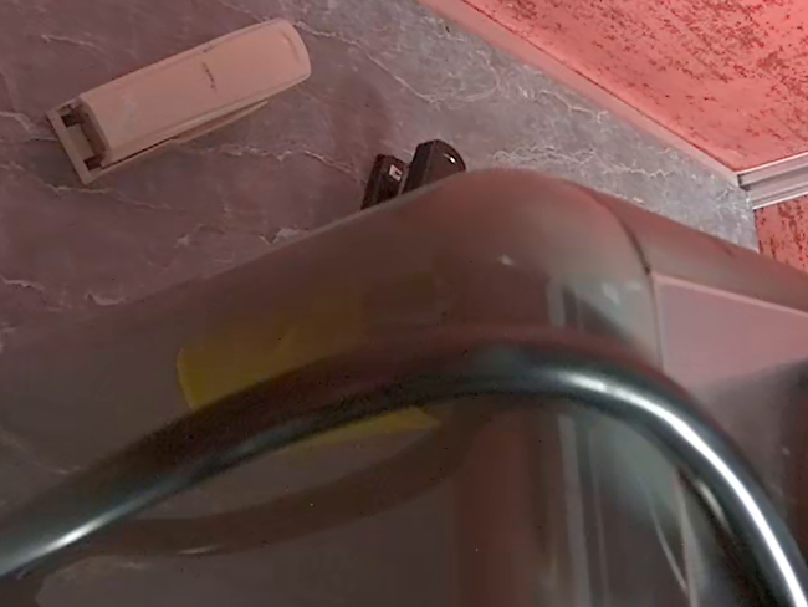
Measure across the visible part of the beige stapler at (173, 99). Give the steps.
Real size ≈ 10.6 cm
Opposite edges: (63, 149), (303, 41)
Apparent size = sqrt((303 - 63)^2 + (149 - 41)^2) = 263 px
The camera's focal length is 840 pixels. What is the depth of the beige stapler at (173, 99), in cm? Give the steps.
Depth = focal length * real size / apparent size = 840 * 10.6 / 263 = 33.9 cm
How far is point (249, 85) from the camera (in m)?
0.350
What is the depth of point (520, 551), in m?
0.078
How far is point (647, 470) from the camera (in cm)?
8.6
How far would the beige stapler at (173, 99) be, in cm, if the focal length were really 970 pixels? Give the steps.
Depth = focal length * real size / apparent size = 970 * 10.6 / 263 = 39.1 cm
